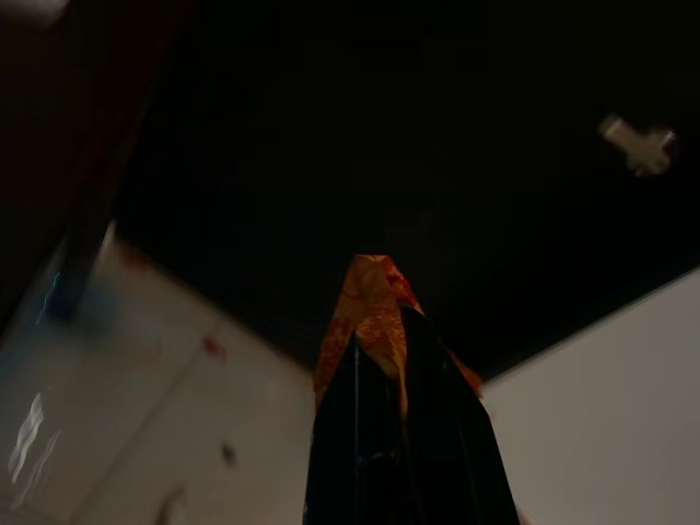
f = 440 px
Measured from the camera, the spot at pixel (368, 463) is 0.067m away.
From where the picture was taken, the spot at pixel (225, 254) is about 0.929m away.
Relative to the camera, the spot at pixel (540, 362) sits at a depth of 1.052m.
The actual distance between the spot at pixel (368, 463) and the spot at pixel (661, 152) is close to 0.930m.
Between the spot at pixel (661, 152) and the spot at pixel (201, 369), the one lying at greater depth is the spot at pixel (201, 369).
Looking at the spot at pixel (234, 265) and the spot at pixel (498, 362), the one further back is the spot at pixel (498, 362).
